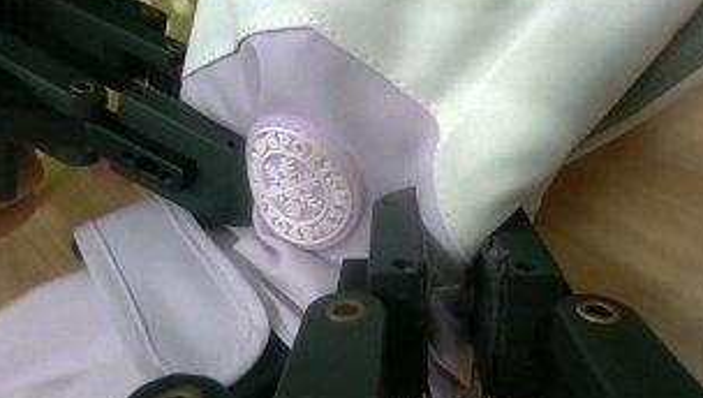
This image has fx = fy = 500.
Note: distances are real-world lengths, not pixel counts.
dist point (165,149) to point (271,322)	52 millimetres.
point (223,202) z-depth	110 millimetres.
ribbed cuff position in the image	Not found.
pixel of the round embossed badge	(304,183)
